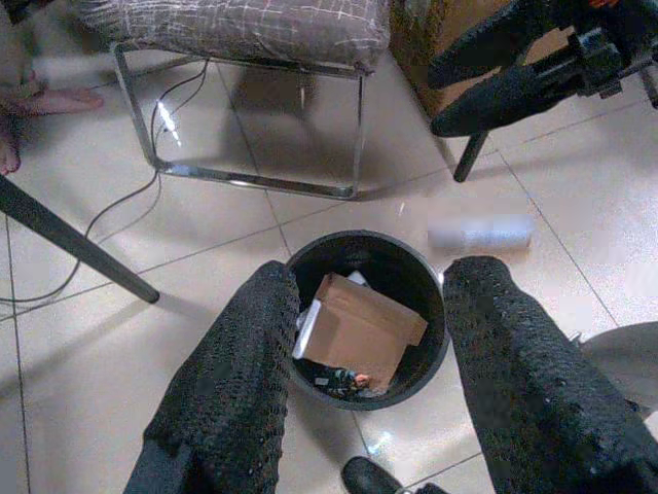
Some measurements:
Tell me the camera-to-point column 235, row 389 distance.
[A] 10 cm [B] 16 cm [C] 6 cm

C

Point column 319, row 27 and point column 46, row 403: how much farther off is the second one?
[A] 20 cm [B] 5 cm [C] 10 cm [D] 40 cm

A

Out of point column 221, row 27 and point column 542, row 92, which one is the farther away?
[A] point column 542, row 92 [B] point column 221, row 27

B

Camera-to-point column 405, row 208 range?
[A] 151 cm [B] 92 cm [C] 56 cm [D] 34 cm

B

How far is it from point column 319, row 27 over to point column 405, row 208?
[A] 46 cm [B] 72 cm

A

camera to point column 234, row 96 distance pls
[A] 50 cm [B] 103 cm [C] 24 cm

B

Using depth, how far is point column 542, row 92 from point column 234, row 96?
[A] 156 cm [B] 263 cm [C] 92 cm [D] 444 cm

C

